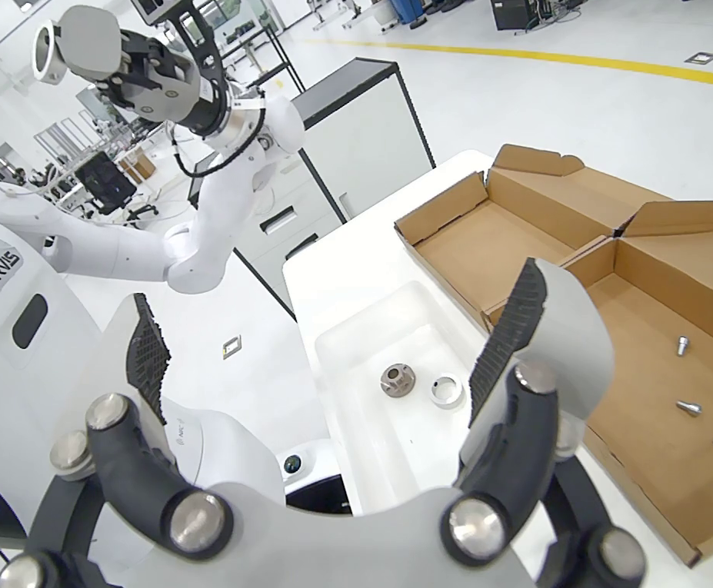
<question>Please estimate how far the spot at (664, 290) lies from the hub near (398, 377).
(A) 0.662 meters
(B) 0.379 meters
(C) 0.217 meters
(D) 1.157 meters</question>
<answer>B</answer>
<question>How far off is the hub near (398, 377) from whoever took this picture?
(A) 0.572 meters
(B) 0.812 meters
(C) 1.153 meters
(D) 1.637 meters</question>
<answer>A</answer>
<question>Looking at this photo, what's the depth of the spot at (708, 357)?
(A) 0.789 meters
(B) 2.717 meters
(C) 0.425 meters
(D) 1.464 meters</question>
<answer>C</answer>
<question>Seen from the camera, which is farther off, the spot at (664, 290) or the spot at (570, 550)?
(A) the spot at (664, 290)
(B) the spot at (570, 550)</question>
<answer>A</answer>
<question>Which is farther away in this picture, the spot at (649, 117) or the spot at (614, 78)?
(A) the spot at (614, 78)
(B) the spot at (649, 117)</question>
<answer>A</answer>
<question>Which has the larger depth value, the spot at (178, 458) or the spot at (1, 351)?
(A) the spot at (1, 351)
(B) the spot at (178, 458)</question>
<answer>B</answer>
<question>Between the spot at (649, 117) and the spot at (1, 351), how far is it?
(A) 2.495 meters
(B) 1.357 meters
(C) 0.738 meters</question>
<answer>A</answer>
